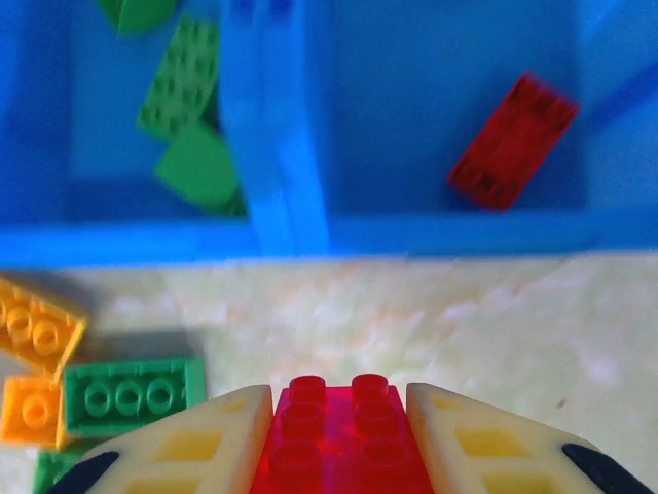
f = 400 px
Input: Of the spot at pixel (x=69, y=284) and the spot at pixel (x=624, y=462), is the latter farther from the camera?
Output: nope
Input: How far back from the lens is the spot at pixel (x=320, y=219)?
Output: about 0.139 m
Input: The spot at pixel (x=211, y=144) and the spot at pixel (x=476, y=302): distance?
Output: about 0.151 m
